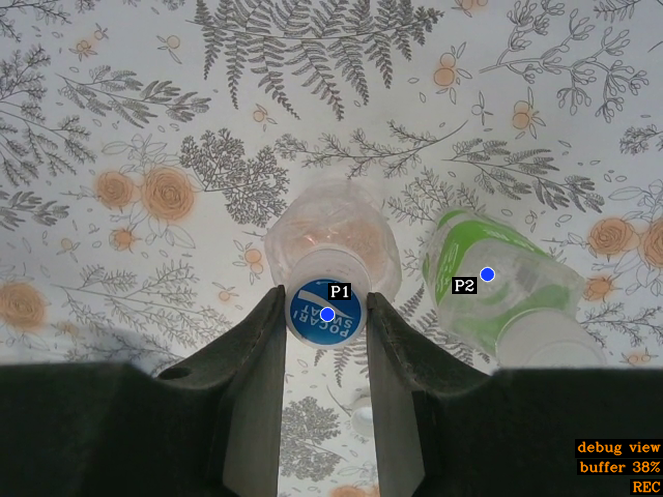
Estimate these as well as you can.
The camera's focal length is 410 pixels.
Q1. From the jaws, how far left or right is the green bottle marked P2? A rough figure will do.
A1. Right: 7 centimetres.

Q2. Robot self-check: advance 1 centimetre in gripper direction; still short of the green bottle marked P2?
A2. Yep.

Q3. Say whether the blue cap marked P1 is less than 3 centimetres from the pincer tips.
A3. Yep.

